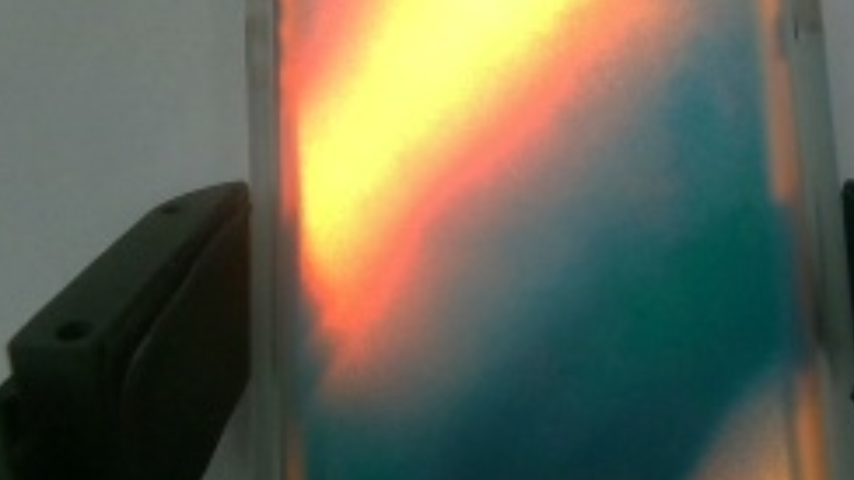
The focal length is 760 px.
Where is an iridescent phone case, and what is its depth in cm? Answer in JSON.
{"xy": [554, 362], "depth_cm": 8.7}
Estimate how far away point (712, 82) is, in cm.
9.1
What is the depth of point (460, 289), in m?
0.088
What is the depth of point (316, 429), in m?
0.086
